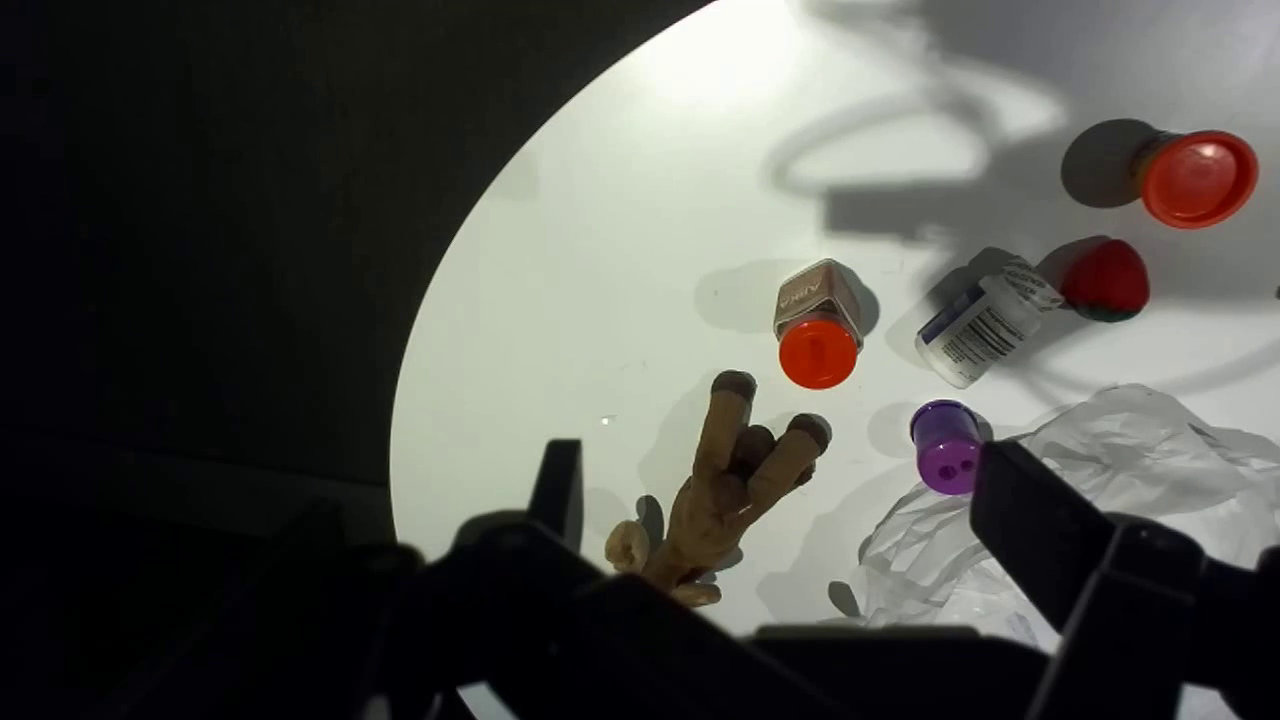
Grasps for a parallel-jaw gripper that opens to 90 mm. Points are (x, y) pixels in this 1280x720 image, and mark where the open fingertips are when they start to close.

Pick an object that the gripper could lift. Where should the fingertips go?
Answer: [[928, 280], [1027, 360]]

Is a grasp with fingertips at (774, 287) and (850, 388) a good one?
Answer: Yes

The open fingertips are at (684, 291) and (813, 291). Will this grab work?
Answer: No

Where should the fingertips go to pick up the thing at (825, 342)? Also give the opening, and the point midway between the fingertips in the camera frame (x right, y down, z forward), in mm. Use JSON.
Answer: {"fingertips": [[766, 335], [872, 337]], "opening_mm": 63, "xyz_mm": [106, -17, 446]}

